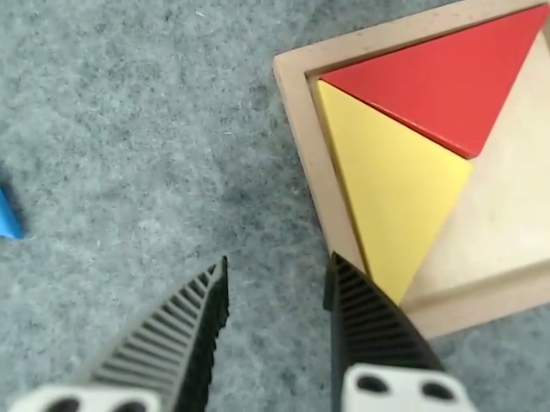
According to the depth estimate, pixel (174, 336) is 3.6 inches from the camera.
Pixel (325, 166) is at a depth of 5.6 inches.
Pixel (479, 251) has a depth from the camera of 5.7 inches.
